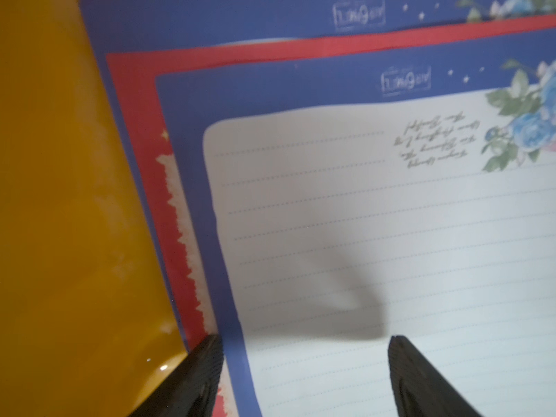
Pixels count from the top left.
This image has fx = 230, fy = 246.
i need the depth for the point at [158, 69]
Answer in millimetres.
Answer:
74 mm
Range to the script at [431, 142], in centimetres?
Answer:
8 cm
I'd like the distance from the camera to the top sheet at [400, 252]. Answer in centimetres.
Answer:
9 cm
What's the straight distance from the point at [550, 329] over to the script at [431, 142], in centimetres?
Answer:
10 cm
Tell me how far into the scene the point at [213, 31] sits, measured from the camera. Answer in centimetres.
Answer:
7 cm
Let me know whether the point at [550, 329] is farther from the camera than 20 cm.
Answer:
no
